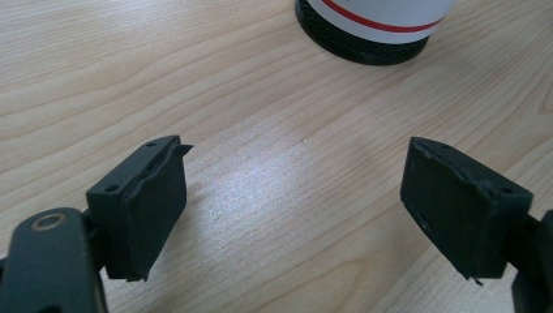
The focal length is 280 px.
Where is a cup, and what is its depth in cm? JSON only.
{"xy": [372, 30], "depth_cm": 13.8}
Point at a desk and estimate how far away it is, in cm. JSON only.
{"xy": [261, 131], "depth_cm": 12.8}
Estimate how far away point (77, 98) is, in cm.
12.5
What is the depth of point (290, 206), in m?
0.11
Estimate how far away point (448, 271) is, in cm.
10.8
